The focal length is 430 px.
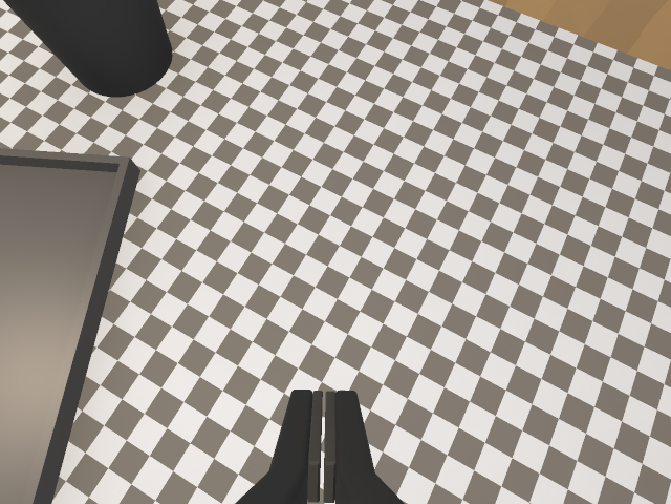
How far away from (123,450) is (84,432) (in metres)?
0.016

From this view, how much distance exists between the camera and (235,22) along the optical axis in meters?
0.216

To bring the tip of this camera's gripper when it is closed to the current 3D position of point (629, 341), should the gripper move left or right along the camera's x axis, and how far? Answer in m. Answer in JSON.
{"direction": "right", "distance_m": 0.113}

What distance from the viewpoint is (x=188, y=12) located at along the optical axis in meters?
0.218

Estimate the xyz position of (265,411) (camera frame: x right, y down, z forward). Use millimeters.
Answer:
(-25, 56, 153)

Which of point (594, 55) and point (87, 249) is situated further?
point (594, 55)

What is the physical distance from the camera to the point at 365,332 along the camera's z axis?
0.534ft

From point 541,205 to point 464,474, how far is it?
0.358 ft

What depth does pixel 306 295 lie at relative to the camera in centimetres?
16.8

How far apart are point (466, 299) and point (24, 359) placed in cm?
16.2

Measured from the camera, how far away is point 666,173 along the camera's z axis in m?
0.187

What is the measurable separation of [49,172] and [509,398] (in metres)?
0.201

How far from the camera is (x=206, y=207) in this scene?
18.1 centimetres

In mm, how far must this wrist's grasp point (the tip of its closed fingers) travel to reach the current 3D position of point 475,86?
163

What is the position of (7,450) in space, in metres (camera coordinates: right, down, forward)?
(-0.109, 0.066, 0.144)

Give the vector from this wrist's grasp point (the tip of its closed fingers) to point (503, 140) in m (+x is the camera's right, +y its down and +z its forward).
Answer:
(0.078, -0.090, 0.079)

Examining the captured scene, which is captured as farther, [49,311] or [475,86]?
[475,86]

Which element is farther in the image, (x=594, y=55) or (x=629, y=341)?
(x=594, y=55)

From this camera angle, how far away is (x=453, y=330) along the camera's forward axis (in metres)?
0.163

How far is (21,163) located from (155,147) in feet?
0.174

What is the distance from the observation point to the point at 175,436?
150 millimetres

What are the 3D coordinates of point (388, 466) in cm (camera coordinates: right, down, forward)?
(1.8, 7.2, 14.7)

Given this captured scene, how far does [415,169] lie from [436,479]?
0.119 meters

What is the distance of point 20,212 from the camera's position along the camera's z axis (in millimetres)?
174
